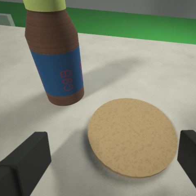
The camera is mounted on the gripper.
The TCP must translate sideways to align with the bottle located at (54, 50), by 5 centimeters to the left.
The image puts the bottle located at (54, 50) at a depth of 11 centimeters.
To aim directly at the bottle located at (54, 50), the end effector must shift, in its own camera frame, up.
